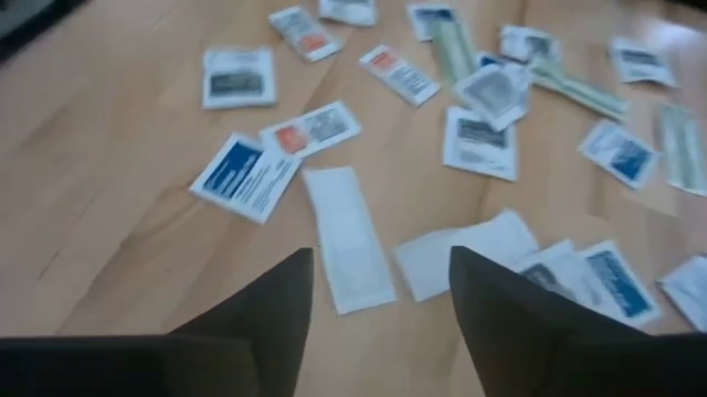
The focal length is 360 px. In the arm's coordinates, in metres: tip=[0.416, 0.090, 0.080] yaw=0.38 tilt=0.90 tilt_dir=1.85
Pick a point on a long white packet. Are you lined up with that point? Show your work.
Long white packet: at (355, 260)
Where the gripper would land if lowered vertically: (349, 323)
Error right in the image ≈ 0.004 m
Error up in the image ≈ 0.034 m
Image right, in the arm's axes = (cos(yaw), sin(yaw)) = (cos(0.38), sin(0.38)) = (0.929, 0.371)
Image up, in the arm's axes = (-sin(yaw), cos(yaw)) = (-0.371, 0.929)
Move = error right * image right + error up * image up = 0.004 * (0.929, 0.371) + 0.034 * (-0.371, 0.929) = (-0.009, 0.033) m
Goal = tip + move = (0.416, 0.090) + (-0.009, 0.033) = (0.407, 0.123) m
Length of the move = sqrt((-0.009)^2 + 0.033^2) = 0.034 m
Lined up (within 0.02 m)? 0.034 >= 0.02, so no
